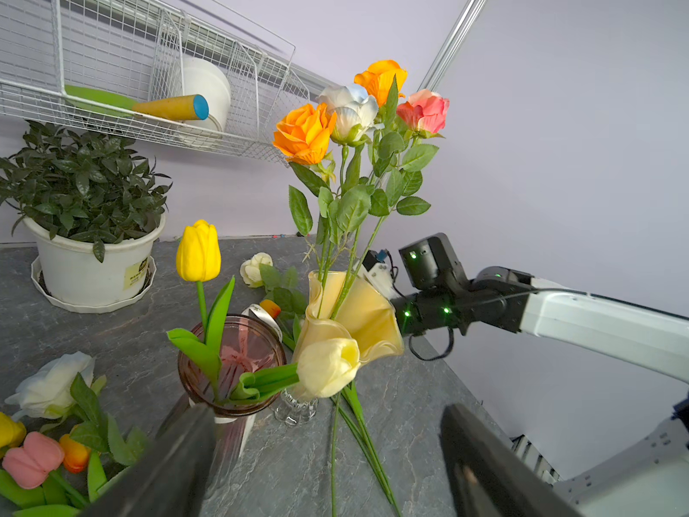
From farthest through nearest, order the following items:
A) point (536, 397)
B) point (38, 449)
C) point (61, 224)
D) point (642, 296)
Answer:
point (536, 397)
point (642, 296)
point (61, 224)
point (38, 449)

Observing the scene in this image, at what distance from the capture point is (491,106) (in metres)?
0.732

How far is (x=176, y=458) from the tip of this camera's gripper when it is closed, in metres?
0.044

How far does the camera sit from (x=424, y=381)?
69.8 cm

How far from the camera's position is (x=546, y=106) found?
66.2 cm

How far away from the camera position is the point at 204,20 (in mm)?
421

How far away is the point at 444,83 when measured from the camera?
804mm

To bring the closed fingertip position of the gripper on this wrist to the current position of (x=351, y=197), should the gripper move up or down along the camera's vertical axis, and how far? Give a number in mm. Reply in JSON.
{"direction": "up", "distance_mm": 115}

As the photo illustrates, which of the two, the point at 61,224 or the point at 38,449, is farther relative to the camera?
the point at 61,224

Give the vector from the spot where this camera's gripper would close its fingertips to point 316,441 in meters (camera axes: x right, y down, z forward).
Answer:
(-0.040, 0.226, 0.372)

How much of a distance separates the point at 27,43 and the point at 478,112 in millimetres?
850

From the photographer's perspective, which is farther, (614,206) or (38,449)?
(614,206)

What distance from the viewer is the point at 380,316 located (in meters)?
0.431

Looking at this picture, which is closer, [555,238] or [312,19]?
[312,19]

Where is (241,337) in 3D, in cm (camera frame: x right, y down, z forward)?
(-10.9, 7.7, 29.7)

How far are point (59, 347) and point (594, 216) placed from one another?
0.950 m

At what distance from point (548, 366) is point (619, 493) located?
371 mm

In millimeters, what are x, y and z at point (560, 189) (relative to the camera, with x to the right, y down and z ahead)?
(457, -139, 655)

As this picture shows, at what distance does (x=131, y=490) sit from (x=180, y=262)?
0.184 meters

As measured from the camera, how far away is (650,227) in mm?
575

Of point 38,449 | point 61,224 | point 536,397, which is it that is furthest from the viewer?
point 536,397

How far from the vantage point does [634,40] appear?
1.879 ft

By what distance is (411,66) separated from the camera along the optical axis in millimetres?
748

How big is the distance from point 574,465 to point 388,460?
46.6cm

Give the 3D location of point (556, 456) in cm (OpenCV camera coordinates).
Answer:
(47.3, 41.7, 69.8)

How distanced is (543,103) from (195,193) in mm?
786

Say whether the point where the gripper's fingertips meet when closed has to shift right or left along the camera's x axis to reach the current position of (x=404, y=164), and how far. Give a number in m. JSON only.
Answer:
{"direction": "right", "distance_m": 0.095}
